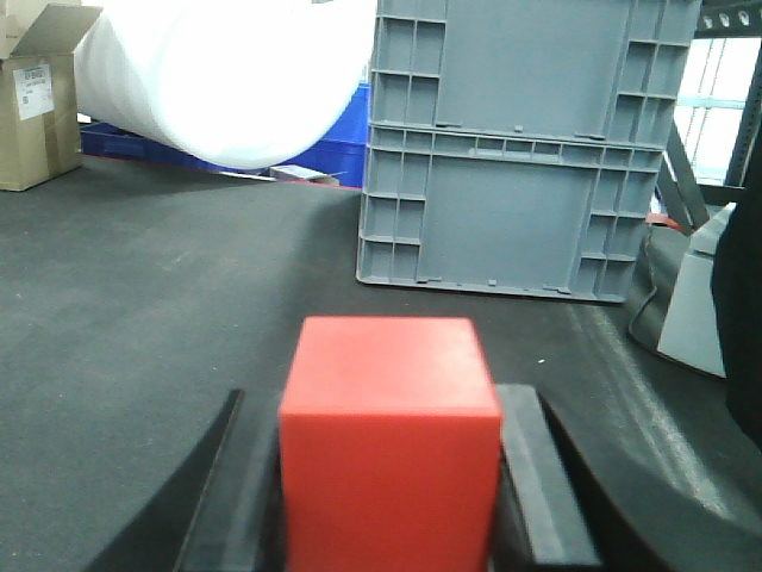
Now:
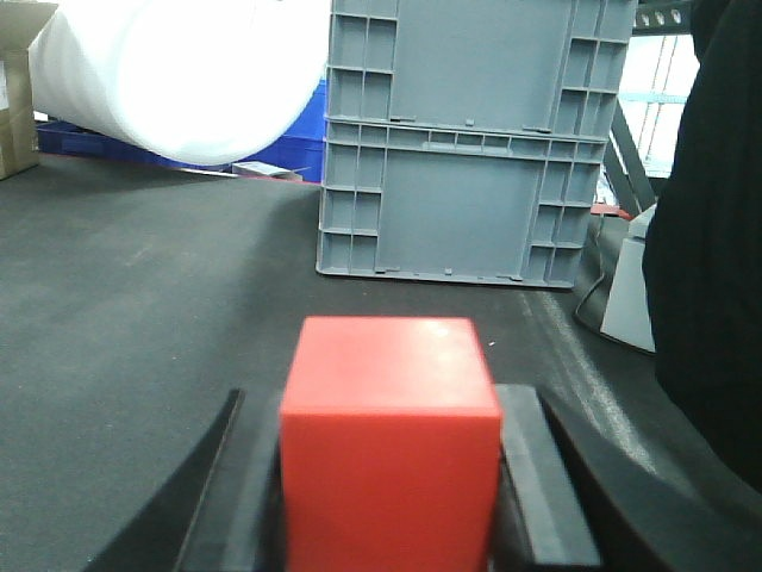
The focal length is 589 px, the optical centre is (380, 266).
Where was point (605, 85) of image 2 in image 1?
[664, 90]
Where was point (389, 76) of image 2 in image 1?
[436, 81]
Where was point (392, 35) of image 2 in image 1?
[440, 38]
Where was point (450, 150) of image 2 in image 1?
[498, 157]
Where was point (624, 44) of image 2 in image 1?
[685, 48]
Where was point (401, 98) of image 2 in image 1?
[448, 103]
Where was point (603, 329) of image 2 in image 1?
[659, 348]
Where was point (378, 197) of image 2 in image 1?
[421, 204]
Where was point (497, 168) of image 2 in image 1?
[546, 176]
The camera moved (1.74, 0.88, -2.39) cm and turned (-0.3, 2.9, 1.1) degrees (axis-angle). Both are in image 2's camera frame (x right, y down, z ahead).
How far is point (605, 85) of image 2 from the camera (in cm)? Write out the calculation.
Match in image 1: (664, 90)
Lens distortion: small
With the camera's turn undone = (664, 90) rotated by (0.3, -2.9, -1.1) degrees = (625, 86)
Parallax in x = 625 - 605 = 20 px
Pixels from centre = 625 - 380 = 245 px
Depth = (focal length * move right - pixels from centre * move ahead) / parallax = (589 * 1.74 - 245 * (-2.39)) / 20 = (1024.86 - (-585.55)) / 20 = 1610.41 / 20 = 80.5 cm
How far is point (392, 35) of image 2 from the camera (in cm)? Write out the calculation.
Match in image 1: (440, 38)
Lens distortion: small
With the camera's turn undone = (440, 38) rotated by (0.3, -2.9, -1.1) degrees = (406, 34)
Parallax in x = 406 - 392 = 14 px
Pixels from centre = 406 - 380 = 26 px
Depth = (focal length * move right - pixels from centre * move ahead) / parallax = (589 * 1.74 - 26 * (-2.39)) / 14 = (1024.86 - (-62.14)) / 14 = 1087 / 14 = 77.6 cm
